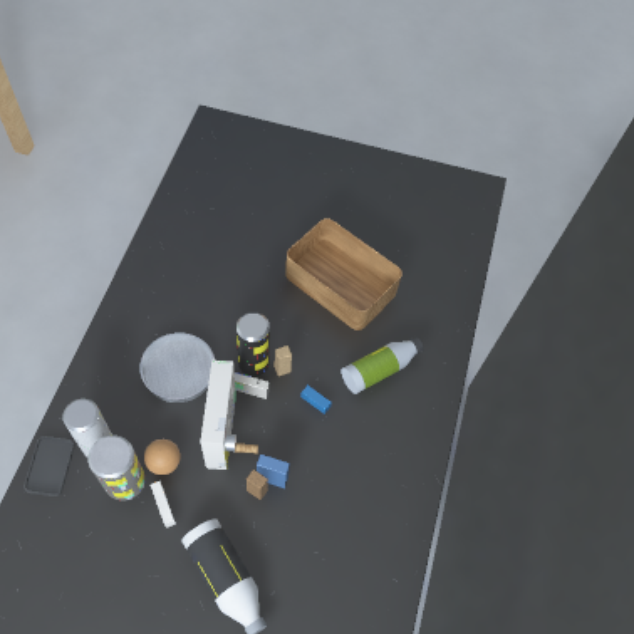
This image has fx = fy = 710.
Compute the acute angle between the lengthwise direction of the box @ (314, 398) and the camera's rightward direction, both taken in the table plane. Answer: 37°
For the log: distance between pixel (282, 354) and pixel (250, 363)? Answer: 55 millimeters
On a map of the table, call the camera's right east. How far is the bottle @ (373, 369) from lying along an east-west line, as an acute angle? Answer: 32°
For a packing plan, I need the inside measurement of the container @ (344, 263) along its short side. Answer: 116 millimeters
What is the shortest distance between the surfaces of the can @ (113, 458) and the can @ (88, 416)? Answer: 17 millimeters
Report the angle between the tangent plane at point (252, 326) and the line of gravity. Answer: 90°
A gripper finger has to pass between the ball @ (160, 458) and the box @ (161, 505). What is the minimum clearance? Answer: 10 millimeters
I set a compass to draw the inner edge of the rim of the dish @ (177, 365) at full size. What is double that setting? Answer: 121 millimeters
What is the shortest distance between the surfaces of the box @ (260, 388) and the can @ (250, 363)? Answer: 16 millimeters
